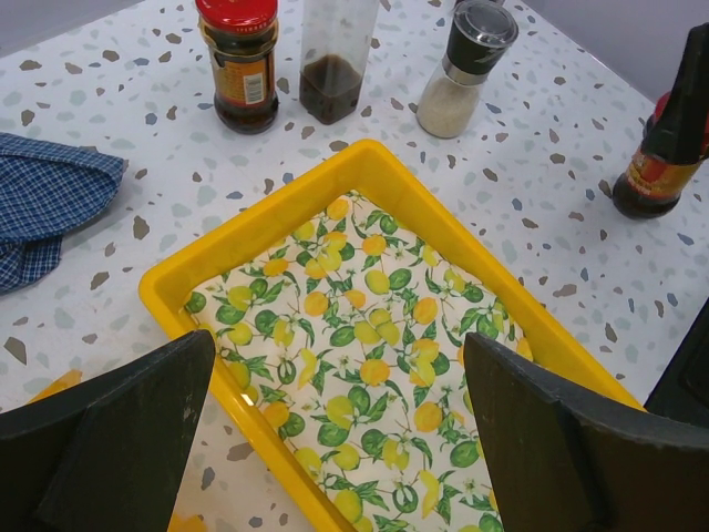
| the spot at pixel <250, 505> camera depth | 32.7 cm. |
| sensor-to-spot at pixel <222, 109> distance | 43.1 cm. |
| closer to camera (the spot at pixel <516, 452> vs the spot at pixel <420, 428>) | The spot at pixel <516, 452>. |
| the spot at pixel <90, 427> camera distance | 7.9 cm. |
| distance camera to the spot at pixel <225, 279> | 37.8 cm. |
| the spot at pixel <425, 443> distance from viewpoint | 33.0 cm. |
